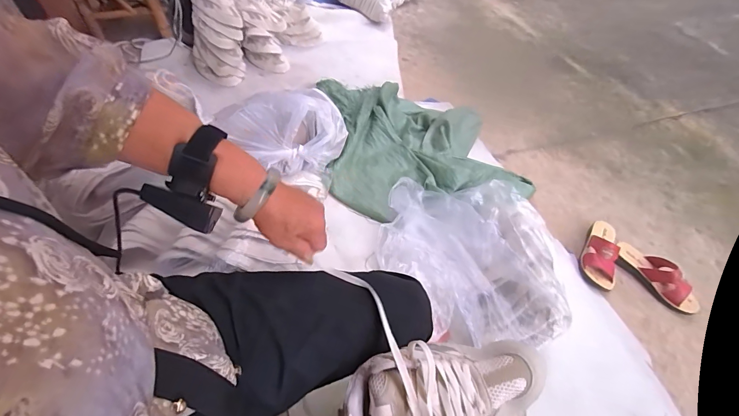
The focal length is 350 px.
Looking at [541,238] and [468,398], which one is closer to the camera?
[468,398]

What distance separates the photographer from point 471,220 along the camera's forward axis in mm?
815

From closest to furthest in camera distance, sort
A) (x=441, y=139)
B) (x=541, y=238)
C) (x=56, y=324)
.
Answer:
1. (x=56, y=324)
2. (x=541, y=238)
3. (x=441, y=139)

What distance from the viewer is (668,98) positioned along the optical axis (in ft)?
5.424

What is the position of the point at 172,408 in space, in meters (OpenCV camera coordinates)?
(-0.136, 0.139, 0.244)

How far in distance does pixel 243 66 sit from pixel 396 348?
1286mm

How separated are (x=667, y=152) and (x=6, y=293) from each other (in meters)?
1.845

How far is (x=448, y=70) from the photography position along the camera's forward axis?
1488mm

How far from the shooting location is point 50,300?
0.536 ft

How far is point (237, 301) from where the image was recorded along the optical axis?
1.171 ft

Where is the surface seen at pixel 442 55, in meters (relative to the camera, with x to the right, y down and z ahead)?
(0.325, -0.680, 1.567)

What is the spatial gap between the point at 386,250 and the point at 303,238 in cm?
37.3

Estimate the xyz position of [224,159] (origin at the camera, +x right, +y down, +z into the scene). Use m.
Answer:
(-0.135, -0.045, 0.326)

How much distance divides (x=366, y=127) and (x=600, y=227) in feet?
2.601

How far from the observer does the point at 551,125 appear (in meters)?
1.323

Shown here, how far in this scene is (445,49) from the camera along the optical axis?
162.6 cm

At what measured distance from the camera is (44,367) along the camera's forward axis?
0.149 m

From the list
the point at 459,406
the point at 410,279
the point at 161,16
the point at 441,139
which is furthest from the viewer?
the point at 161,16

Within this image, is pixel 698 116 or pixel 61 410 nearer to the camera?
pixel 61 410

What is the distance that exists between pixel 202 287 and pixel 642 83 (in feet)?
6.825

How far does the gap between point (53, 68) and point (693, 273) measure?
142.3 cm

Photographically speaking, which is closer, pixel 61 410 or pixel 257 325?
pixel 61 410

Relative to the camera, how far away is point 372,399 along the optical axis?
0.360 meters
